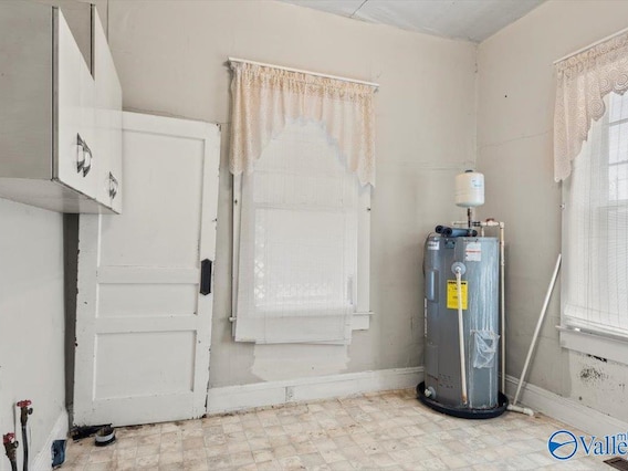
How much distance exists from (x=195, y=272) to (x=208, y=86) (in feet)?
4.22

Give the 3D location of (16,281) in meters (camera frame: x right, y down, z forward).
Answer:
(-1.21, 0.19, 1.58)

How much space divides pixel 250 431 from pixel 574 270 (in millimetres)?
2340

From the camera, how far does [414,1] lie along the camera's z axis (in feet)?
9.33

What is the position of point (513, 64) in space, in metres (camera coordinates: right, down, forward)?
(1.57, -1.34, 3.11)

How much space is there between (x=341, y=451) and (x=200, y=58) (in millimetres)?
2663

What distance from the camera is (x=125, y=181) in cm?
244

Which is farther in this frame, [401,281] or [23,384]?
[401,281]

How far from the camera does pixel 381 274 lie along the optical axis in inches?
126

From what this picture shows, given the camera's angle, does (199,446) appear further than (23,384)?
Yes

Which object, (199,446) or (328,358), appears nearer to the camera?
(199,446)

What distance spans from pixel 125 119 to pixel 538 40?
2.95 m

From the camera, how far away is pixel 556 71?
275cm

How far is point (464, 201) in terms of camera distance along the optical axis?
9.54 feet

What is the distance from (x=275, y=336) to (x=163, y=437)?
923 millimetres

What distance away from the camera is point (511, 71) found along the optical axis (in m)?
3.13

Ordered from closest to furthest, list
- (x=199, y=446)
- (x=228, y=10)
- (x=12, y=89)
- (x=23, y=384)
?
1. (x=12, y=89)
2. (x=23, y=384)
3. (x=199, y=446)
4. (x=228, y=10)

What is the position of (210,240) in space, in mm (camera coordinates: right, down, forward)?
(-692, 33, 2615)

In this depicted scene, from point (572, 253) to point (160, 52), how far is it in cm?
304

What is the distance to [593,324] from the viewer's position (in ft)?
8.12

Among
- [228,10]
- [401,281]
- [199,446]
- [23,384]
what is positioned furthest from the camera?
[401,281]

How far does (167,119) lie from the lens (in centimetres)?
252

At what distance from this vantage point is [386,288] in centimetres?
320
